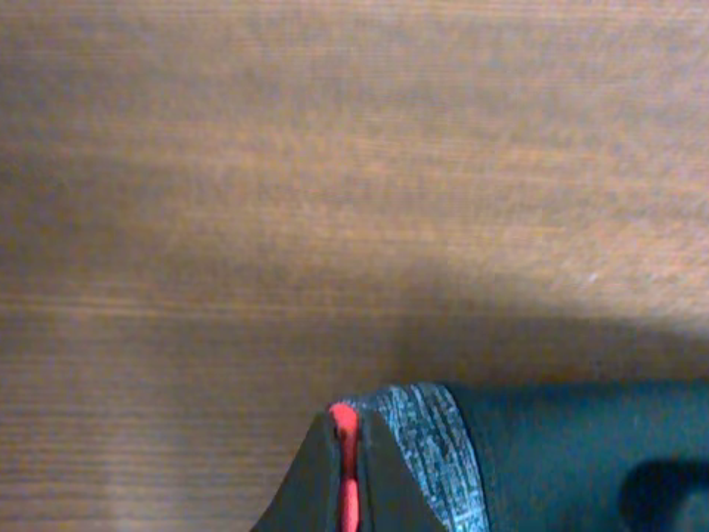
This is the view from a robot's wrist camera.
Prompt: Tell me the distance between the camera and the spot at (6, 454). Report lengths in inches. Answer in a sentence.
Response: The depth is 6.0 inches.

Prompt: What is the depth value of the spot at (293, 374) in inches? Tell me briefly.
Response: Depth: 6.4 inches.

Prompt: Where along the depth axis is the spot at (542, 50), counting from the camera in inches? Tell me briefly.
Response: About 7.3 inches from the camera.

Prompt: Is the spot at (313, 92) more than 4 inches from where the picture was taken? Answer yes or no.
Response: Yes.

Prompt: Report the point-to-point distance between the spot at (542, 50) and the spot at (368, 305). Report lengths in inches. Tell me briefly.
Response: Around 4.8 inches, point to point.

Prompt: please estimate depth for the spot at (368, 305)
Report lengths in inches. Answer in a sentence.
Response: I'd estimate 6.6 inches.

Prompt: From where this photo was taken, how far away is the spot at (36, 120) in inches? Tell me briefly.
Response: Maybe 6.6 inches.

